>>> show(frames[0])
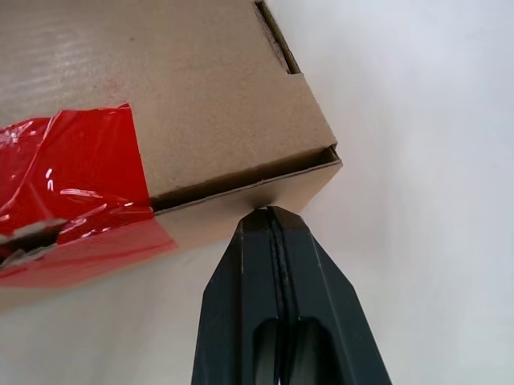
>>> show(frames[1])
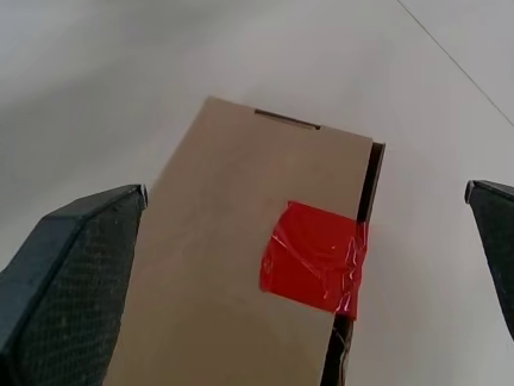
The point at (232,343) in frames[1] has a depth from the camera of 16.7 cm.
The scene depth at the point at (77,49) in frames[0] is 9.5 cm.
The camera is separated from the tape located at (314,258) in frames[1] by 18.5 cm.
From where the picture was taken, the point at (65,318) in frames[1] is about 6.8 cm away.
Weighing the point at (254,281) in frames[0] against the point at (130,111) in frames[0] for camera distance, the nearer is the point at (254,281) in frames[0].
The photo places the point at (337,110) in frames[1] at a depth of 32.7 cm.
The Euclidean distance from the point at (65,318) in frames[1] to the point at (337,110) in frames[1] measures 28.2 cm.
